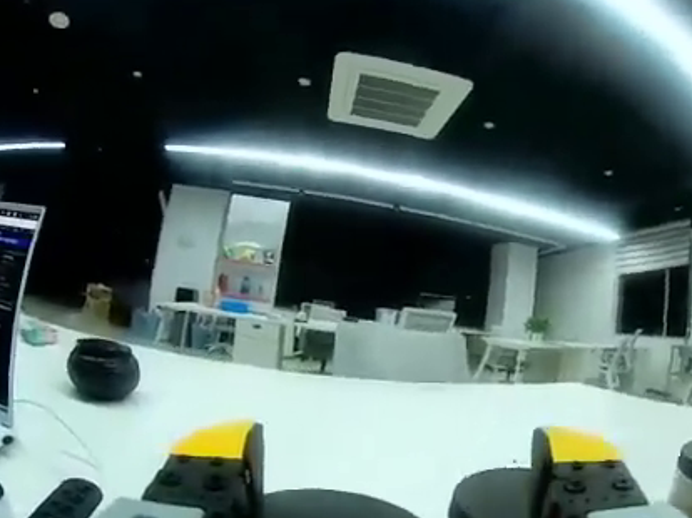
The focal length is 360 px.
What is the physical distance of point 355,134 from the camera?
315.6cm

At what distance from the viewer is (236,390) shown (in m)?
0.687

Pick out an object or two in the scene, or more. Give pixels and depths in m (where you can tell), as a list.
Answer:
- ceiling vent (398,94): 2.338 m
- dark bowl (104,370): 0.432 m
- white table (375,431): 0.543 m
- small remote (59,515)

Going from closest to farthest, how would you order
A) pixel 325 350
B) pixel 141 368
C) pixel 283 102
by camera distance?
pixel 141 368
pixel 283 102
pixel 325 350

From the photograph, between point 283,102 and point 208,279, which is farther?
point 208,279

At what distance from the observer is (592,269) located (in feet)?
15.595

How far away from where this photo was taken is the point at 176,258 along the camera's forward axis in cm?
490.3

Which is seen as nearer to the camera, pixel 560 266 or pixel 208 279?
pixel 208 279

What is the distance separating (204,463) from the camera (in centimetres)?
7.8

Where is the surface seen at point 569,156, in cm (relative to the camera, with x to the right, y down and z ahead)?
(206.0, -99.5, 272.3)

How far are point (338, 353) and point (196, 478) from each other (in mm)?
1002

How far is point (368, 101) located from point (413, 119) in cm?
41.0

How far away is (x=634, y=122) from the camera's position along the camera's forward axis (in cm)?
193.7

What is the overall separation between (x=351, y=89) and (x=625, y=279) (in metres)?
4.766

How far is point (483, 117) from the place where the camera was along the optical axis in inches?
99.75

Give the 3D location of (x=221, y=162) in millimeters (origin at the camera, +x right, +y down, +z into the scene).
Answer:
(-1680, -1276, 4383)

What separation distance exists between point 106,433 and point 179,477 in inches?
16.36

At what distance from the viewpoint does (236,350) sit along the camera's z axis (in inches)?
113.93
